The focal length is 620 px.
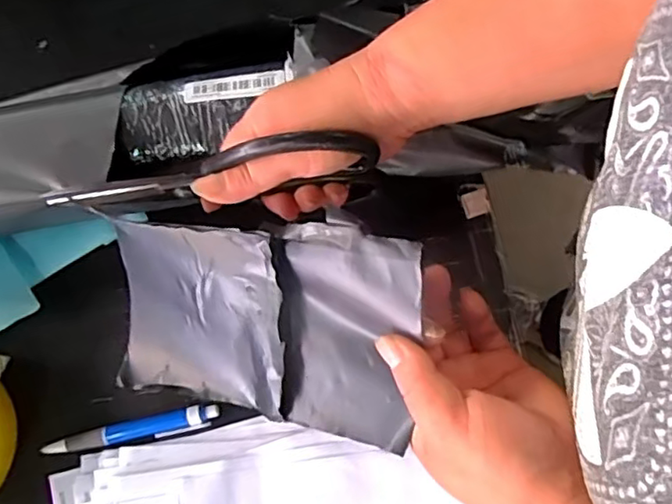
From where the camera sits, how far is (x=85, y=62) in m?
0.554

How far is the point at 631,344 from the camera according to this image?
0.214 metres

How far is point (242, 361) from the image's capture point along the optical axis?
36.5 centimetres

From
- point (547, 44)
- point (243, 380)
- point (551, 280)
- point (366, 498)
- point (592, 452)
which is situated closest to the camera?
point (592, 452)

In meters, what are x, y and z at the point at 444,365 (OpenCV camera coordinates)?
(0.059, 0.062, 0.333)

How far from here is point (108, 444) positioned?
0.460 m

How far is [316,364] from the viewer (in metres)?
0.337

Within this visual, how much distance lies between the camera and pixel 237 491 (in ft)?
1.444

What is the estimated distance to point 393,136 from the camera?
0.355 metres

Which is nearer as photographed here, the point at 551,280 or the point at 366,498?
the point at 366,498

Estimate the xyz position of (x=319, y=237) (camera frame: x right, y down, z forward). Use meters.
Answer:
(-0.008, -0.007, 0.319)

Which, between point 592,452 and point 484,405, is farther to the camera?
point 484,405

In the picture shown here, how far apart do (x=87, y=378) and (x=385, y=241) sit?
0.294 m

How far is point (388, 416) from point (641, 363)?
14.0 centimetres

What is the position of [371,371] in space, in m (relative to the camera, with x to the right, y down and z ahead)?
(0.019, 0.062, 0.320)

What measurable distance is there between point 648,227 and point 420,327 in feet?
0.385

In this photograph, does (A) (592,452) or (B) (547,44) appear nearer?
(A) (592,452)

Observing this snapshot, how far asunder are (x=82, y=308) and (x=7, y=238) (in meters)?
0.078

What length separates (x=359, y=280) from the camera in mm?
313

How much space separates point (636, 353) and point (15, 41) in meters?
0.568

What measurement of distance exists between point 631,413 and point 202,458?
32.6 cm

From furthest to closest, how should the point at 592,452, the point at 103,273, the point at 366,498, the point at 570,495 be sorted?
the point at 103,273 → the point at 366,498 → the point at 570,495 → the point at 592,452

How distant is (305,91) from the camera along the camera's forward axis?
0.347 metres
